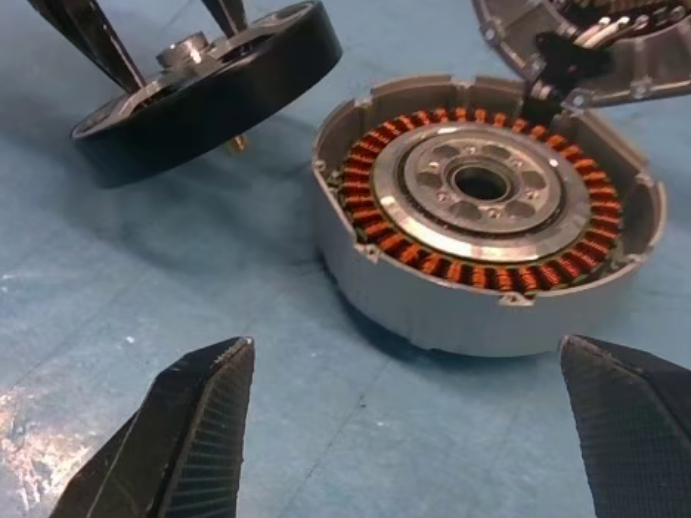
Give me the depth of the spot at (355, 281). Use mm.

148 mm

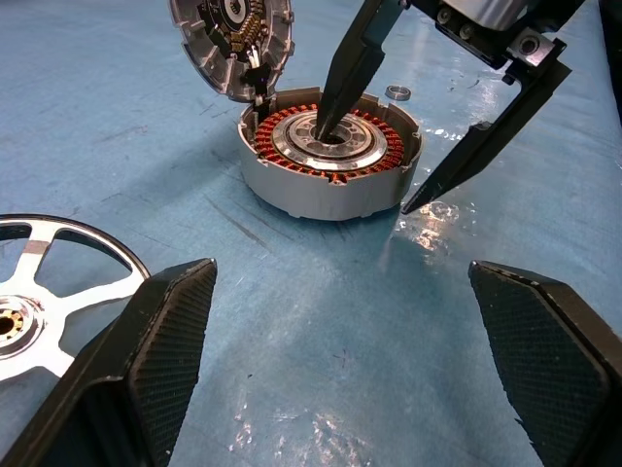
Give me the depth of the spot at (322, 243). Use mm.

181 mm

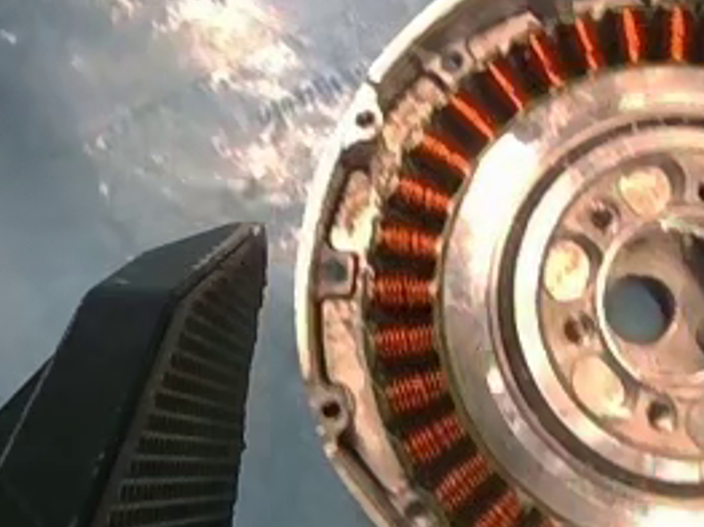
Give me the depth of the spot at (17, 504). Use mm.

67 mm

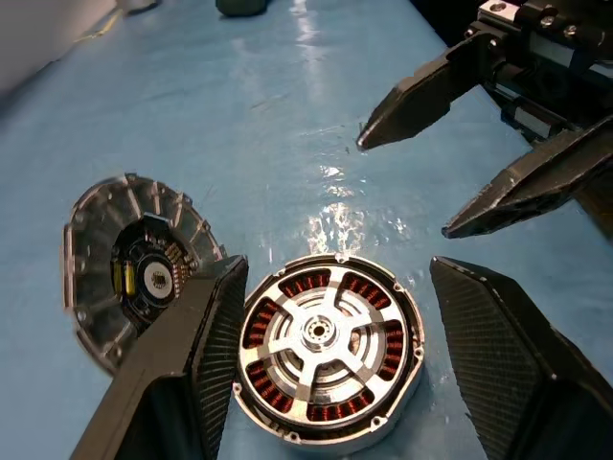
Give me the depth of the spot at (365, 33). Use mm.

473 mm

